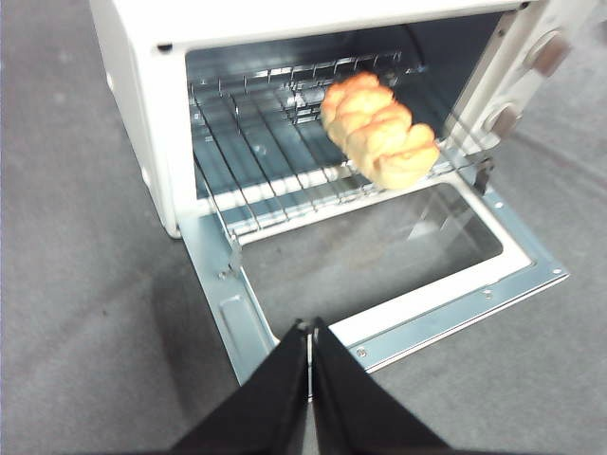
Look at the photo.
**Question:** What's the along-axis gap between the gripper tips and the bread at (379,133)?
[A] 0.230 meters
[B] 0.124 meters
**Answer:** [A] 0.230 meters

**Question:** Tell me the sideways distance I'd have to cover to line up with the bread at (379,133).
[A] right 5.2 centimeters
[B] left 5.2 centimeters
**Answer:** [A] right 5.2 centimeters

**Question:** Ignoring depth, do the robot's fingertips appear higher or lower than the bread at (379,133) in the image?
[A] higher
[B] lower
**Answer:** [B] lower

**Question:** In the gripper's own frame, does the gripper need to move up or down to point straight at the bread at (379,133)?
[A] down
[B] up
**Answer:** [B] up

